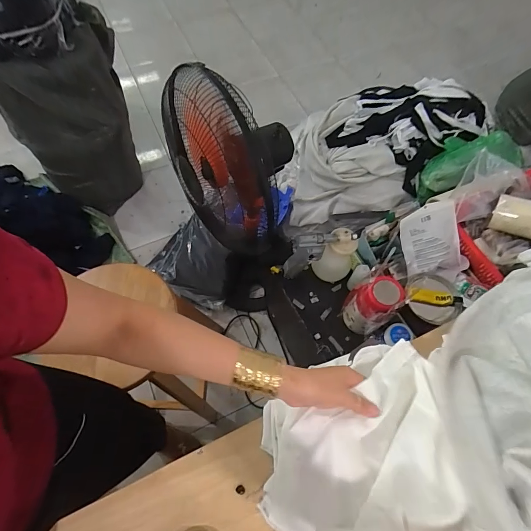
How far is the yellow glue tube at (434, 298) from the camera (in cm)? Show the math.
Edge pixels: (407, 293), (462, 303)
Physical size ≈ 14.1 cm
Apparent size = √((462 − 407)² + (303 − 293)²) = 56 px
Focal length ≈ 340 px
Depth = focal length × physical size ÷ apparent size = 340 × 14.1 ÷ 56 = 85.6 cm
